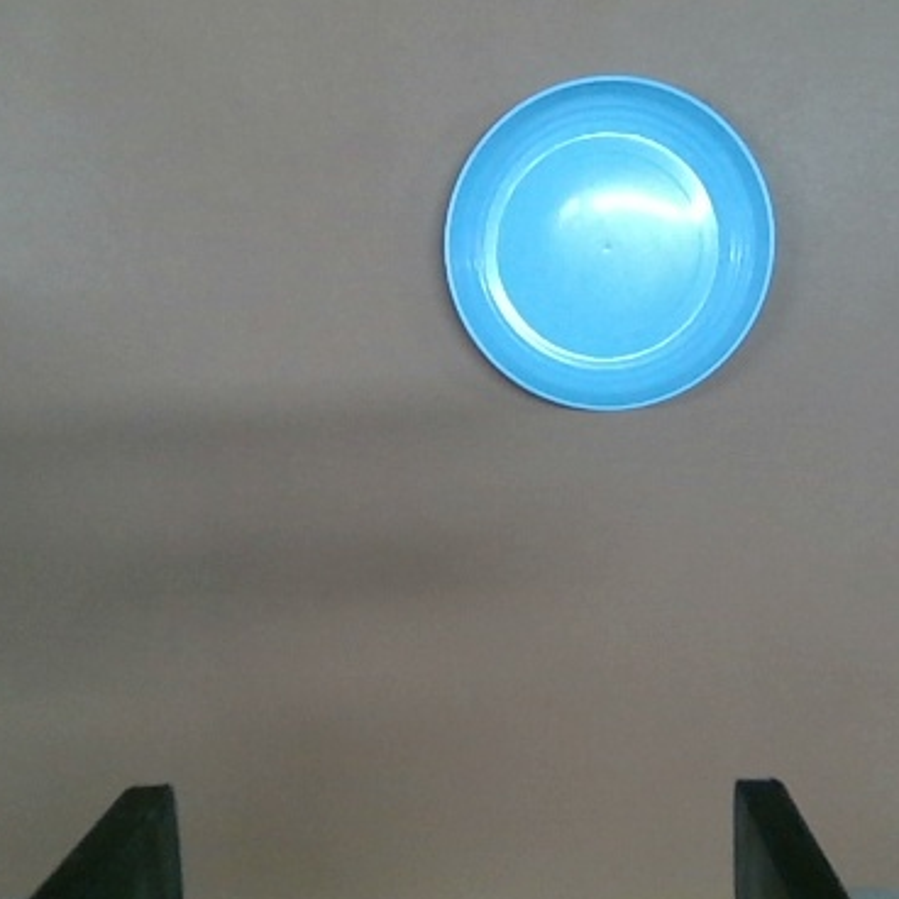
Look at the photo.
In reality, the blue plate @ (609, 228) is 7.7 inches wide.
